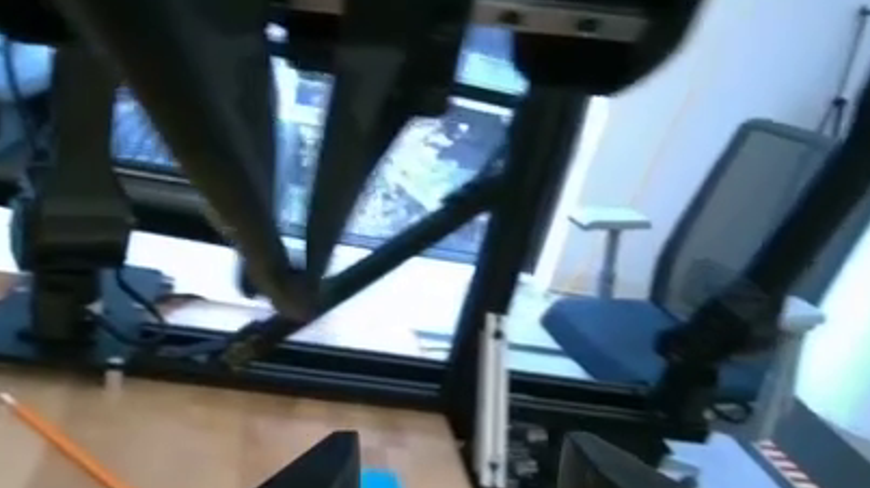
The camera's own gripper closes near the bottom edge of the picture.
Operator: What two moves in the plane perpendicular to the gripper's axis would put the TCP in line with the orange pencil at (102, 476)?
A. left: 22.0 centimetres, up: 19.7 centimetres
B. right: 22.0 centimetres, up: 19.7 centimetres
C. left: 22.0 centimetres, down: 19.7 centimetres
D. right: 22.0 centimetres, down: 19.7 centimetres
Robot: C.
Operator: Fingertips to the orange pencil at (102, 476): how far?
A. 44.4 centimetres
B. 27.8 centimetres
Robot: A.
